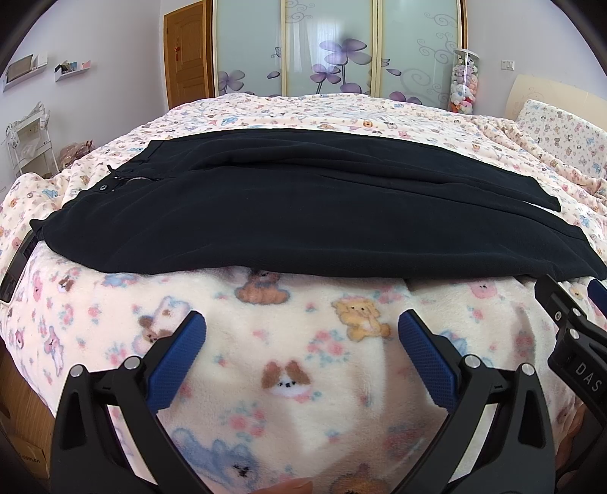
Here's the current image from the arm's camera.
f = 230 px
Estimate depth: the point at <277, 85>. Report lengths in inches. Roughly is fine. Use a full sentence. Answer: The scene depth at the point at <277, 85> is 72 inches.
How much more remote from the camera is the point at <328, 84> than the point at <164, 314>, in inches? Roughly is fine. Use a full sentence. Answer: From the viewpoint, the point at <328, 84> is farther than the point at <164, 314> by approximately 65 inches.
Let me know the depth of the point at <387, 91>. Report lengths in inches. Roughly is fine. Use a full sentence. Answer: The z-distance from the camera to the point at <387, 91> is 67 inches.
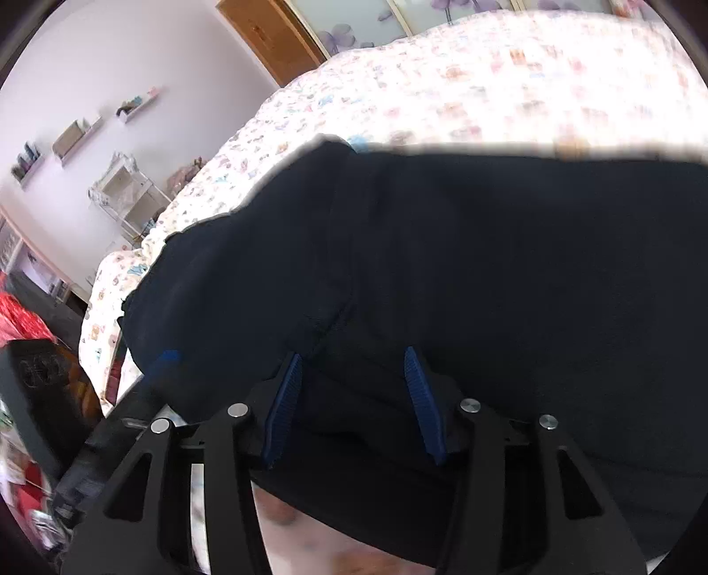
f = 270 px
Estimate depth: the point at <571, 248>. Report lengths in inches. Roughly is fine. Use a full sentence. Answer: The scene depth at the point at <571, 248> is 4 inches.
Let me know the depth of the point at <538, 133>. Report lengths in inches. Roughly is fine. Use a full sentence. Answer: The z-distance from the camera to the point at <538, 133> is 6 inches.
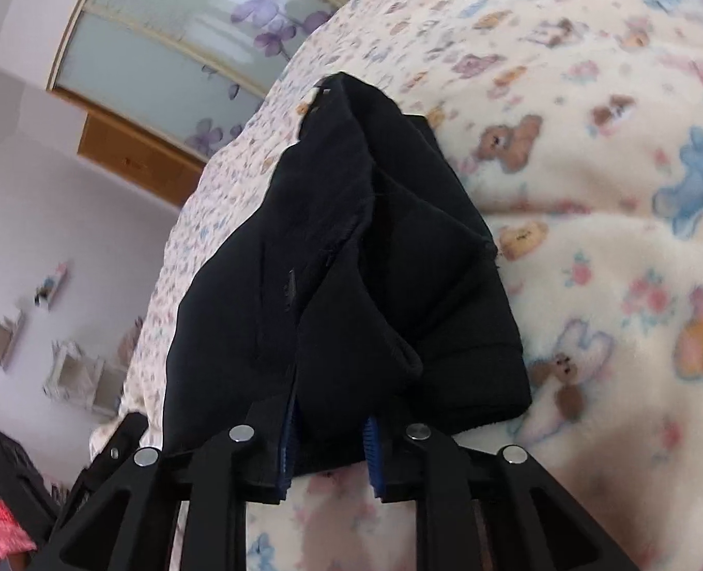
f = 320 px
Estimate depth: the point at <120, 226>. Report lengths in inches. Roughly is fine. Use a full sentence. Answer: The scene depth at the point at <120, 226> is 97 inches.
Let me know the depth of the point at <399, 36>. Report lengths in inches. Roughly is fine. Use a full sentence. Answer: The z-distance from the camera to the point at <399, 36> is 12 inches.
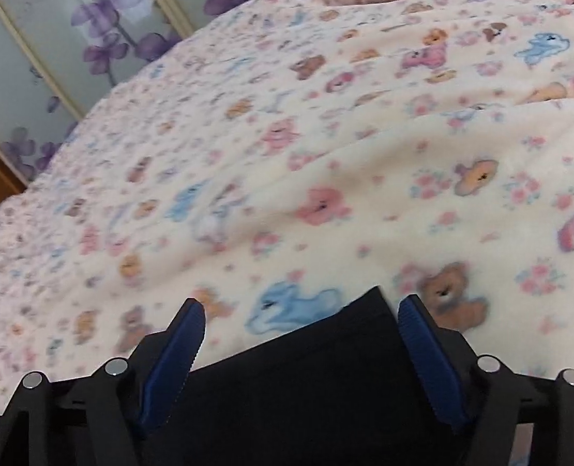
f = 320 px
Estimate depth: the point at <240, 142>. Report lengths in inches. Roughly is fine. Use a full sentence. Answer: The scene depth at the point at <240, 142> is 11 inches.
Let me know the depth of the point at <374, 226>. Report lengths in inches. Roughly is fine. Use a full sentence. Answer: The z-distance from the camera to the point at <374, 226> is 6 inches.
